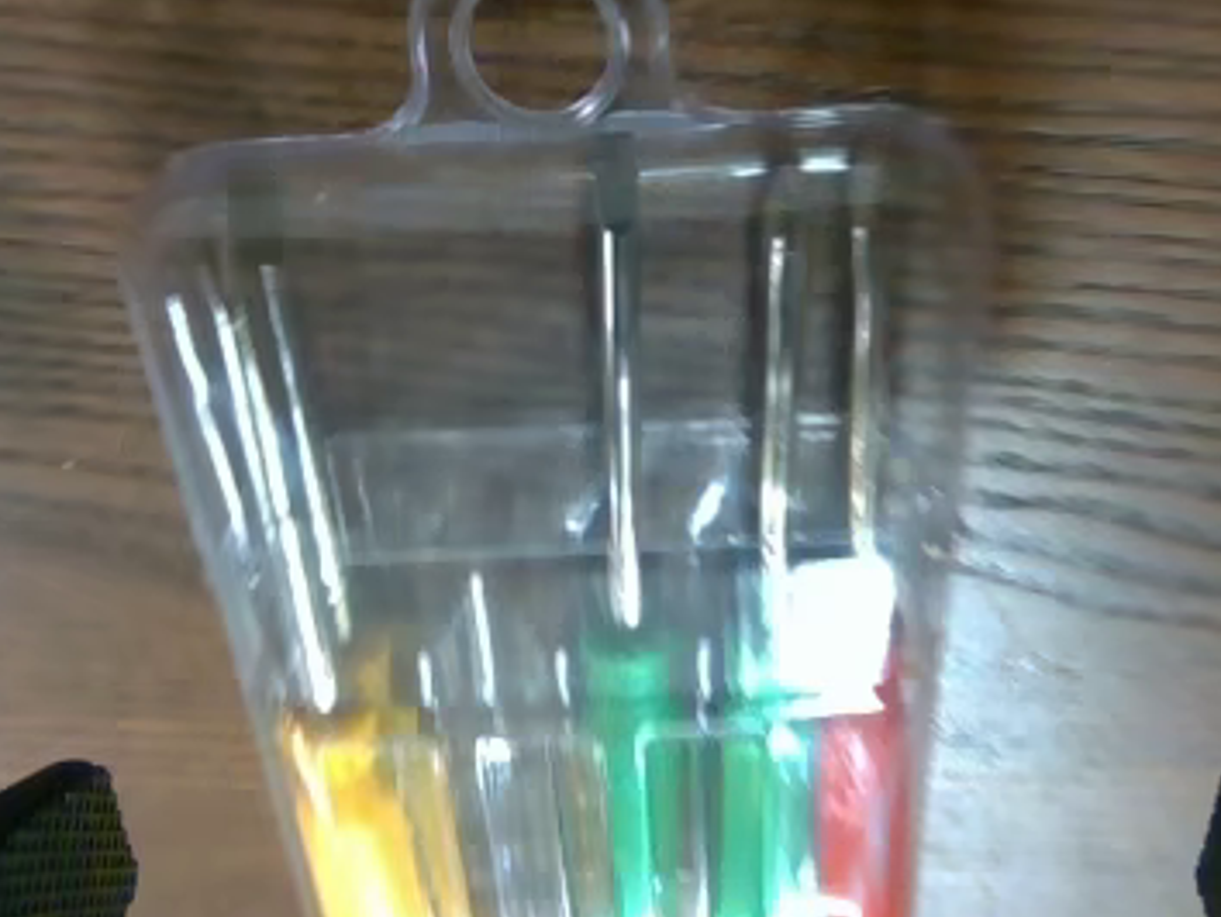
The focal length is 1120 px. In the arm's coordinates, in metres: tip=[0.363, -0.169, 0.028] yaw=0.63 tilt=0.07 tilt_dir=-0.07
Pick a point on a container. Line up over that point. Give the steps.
Container: pixel (557, 346)
Where the gripper would land: (643, 587)
Offset right in the picture ≈ -0.009 m
Offset up in the picture ≈ 0.028 m
Picture right, in the arm's axes = (cos(yaw), sin(yaw)) = (cos(0.63), sin(0.63)) = (0.808, 0.589)
Picture up, in the arm's axes = (-sin(yaw), cos(yaw)) = (-0.589, 0.808)
Move = offset right × picture right + offset up × picture up = -0.009 × (0.808, 0.589) + 0.028 × (-0.589, 0.808) = (-0.024, 0.017) m
Target = tip + move = (0.363, -0.169) + (-0.024, 0.017) = (0.339, -0.152) m
Distance to move = √((-0.024)² + 0.017²) = 0.029 m
Already lined up (within 0.02 m)? 0.029 ≥ 0.02, so no
